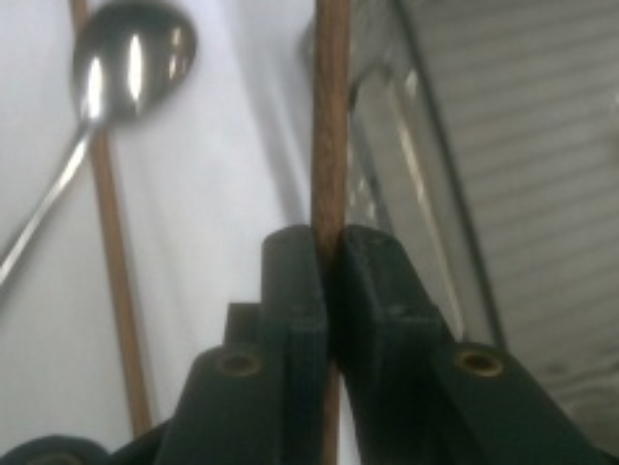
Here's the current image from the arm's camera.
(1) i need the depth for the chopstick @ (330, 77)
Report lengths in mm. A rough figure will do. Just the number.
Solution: 87
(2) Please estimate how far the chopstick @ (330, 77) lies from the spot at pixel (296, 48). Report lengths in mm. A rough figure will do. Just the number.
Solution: 129
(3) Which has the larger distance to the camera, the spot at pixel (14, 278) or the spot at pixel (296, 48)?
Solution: spot at pixel (296, 48)
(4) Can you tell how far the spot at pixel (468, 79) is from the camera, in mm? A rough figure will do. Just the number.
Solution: 224
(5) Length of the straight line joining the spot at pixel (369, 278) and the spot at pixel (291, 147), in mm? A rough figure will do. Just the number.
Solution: 134
